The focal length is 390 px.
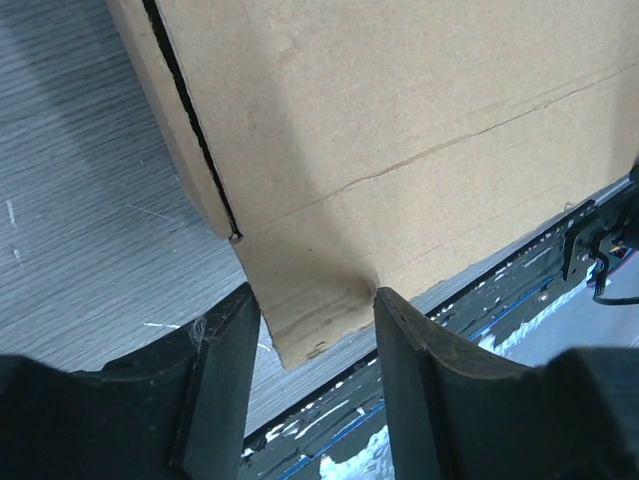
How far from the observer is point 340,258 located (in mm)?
137

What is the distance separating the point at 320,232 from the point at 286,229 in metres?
0.012

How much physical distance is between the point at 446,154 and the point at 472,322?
26.0cm

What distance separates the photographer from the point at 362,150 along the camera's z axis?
4.93 inches

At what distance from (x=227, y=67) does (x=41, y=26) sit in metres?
0.070

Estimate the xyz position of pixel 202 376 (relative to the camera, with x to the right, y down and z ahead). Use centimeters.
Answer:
(-2.3, 2.6, 7.7)

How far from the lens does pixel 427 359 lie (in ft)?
0.255

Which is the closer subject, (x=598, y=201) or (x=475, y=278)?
(x=475, y=278)

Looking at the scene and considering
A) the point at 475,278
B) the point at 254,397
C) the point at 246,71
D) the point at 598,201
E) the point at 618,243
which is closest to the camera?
the point at 246,71

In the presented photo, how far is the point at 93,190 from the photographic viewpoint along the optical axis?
15.0cm

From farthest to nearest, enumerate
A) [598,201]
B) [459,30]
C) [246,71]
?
[598,201] > [459,30] > [246,71]

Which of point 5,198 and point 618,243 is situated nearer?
point 5,198

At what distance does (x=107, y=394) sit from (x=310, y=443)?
11.73 inches

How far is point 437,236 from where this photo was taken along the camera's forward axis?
15.3 cm

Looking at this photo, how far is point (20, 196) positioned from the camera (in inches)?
5.44

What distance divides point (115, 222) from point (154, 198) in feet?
0.059

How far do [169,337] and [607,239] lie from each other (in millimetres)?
456

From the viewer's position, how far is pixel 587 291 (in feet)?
1.542

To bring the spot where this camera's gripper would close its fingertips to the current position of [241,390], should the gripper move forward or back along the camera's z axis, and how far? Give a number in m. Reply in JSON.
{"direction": "back", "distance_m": 0.036}

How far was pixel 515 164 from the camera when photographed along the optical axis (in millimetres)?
157

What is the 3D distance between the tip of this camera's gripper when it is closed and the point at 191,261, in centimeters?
6.9

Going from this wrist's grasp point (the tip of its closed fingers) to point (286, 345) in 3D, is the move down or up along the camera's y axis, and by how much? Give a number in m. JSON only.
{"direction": "down", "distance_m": 0.021}

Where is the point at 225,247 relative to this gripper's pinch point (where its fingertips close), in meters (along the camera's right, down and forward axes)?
(-0.044, -0.014, 0.041)

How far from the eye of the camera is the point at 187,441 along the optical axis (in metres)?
0.069

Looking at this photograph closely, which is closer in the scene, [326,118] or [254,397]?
[326,118]

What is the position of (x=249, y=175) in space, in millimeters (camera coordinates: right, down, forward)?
(-20, -19, 113)

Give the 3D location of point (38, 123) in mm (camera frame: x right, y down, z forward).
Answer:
(-96, -40, 131)
